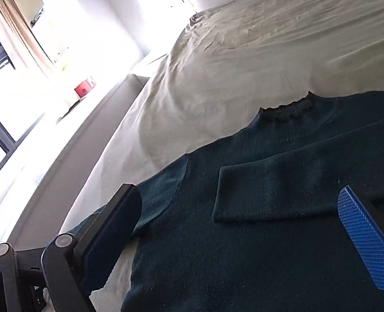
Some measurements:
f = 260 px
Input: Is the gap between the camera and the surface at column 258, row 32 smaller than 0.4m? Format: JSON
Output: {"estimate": false}
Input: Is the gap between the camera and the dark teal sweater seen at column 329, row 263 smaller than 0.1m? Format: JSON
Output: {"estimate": false}
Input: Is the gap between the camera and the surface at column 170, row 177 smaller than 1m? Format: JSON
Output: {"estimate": true}
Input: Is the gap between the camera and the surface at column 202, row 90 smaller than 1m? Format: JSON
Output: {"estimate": true}
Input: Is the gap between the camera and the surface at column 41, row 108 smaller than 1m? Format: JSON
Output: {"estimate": false}
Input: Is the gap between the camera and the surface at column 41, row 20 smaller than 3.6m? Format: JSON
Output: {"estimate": true}
